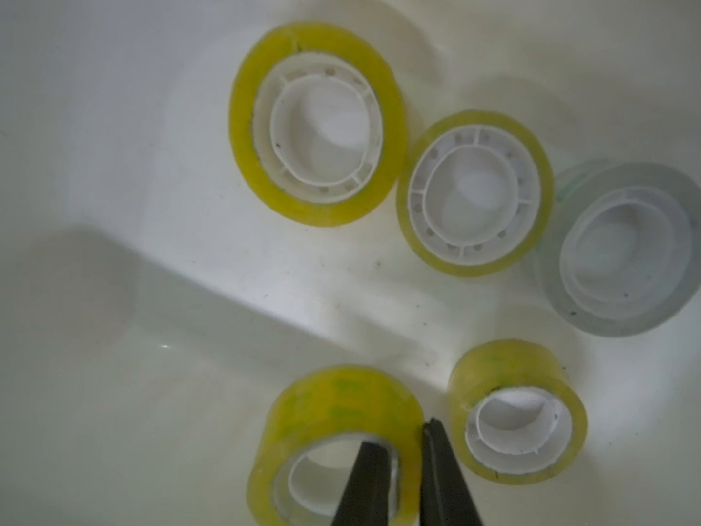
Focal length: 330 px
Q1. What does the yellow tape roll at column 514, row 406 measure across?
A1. 1.7 in.

